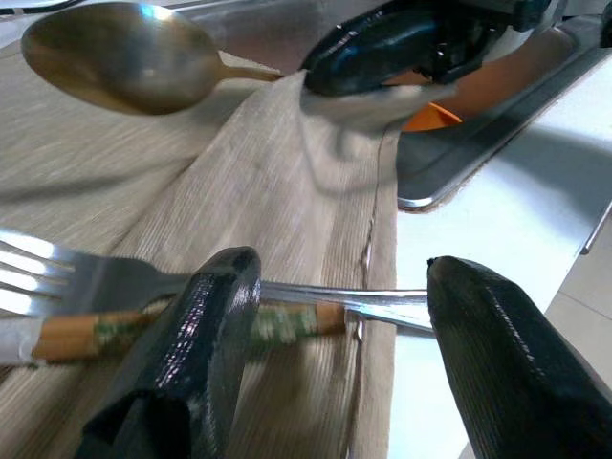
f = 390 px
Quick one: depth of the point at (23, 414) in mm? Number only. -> 107
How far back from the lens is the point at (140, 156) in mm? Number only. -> 220
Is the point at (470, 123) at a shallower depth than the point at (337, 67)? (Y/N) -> N.
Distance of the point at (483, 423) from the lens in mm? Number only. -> 70
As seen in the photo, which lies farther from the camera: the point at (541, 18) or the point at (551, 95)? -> point at (551, 95)
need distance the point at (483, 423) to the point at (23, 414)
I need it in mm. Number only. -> 118
